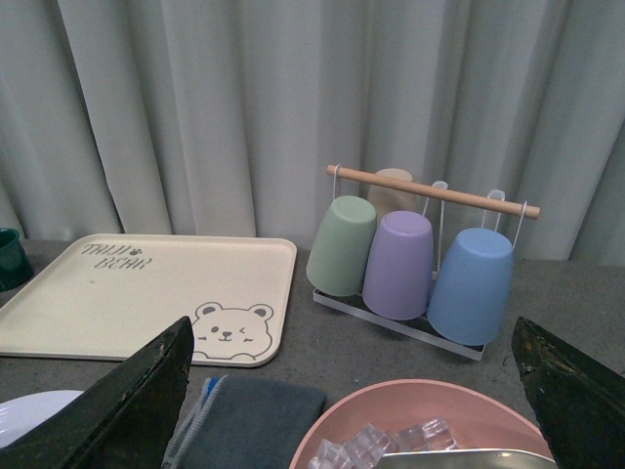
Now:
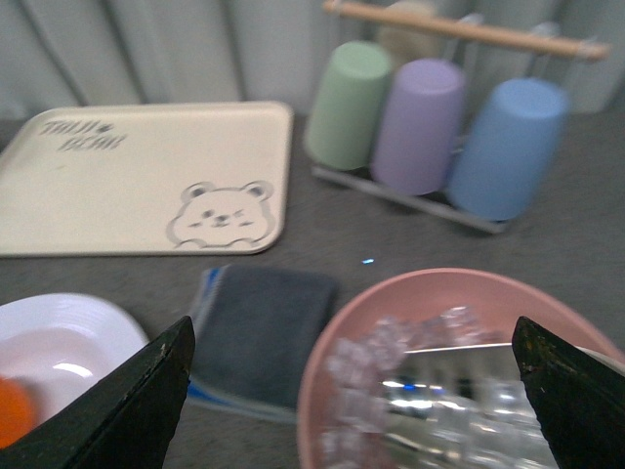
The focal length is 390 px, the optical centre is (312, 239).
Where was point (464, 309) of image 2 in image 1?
[440, 420]
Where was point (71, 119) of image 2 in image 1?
[108, 243]
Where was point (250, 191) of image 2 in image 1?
[254, 312]
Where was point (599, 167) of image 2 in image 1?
[567, 307]
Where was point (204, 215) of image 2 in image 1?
[212, 330]
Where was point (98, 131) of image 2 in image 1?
[129, 254]
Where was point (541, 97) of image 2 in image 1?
[493, 242]
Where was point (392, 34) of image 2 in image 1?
[379, 192]
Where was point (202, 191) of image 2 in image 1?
[213, 309]
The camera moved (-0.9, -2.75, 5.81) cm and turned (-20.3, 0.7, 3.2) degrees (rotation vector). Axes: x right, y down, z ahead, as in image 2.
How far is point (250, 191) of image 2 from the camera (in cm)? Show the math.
Match in image 1: (254, 312)
Lens distortion: small
With the camera's turn undone = (254, 312) rotated by (20.3, -0.7, -3.2) degrees = (250, 176)
Disparity in y = 176 - 191 = -15 px
Pixels from centre = 176 - 239 = -63 px
Depth = (focal length * move down - pixels from centre * move ahead) / disparity = (390 * (-2.75) - (-63) * 5.81) / (-15) = (-1072.5 - (-366.03)) / (-15) = -706.47 / (-15) = 47.1 cm
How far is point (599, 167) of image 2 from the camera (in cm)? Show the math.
Match in image 1: (567, 307)
Lens distortion: small
With the camera's turn undone = (567, 307) rotated by (20.3, -0.7, -3.2) degrees = (562, 153)
Disparity in x = 562 - 599 = -37 px
Pixels from centre = 562 - 312 = 250 px
Depth = (focal length * move right - pixels from centre * move ahead) / disparity = (390 * (-0.9) - 250 * 5.81) / (-37) = (-351 - 1452.5) / (-37) = -1803.5 / (-37) = 48.7 cm
